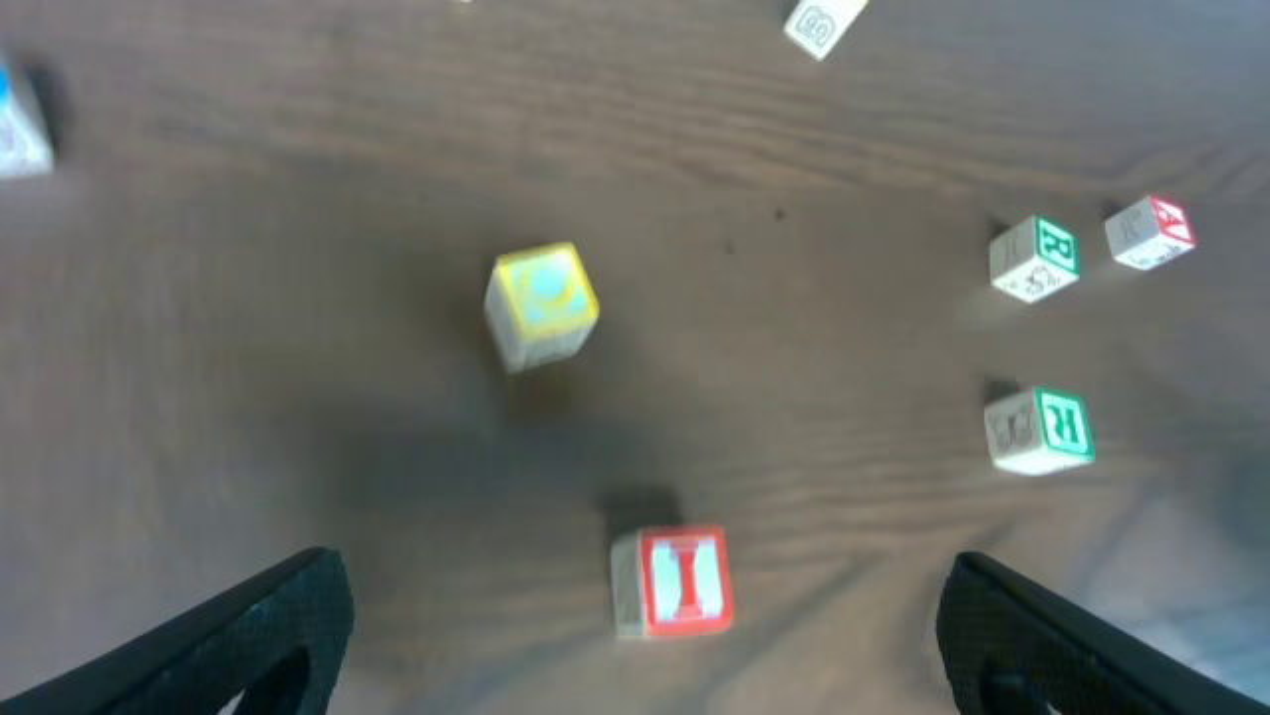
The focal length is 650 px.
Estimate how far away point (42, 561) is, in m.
0.17
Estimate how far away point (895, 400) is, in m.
0.30
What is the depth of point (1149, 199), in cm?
38.4
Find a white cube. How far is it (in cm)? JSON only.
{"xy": [1147, 229], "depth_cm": 38.1}
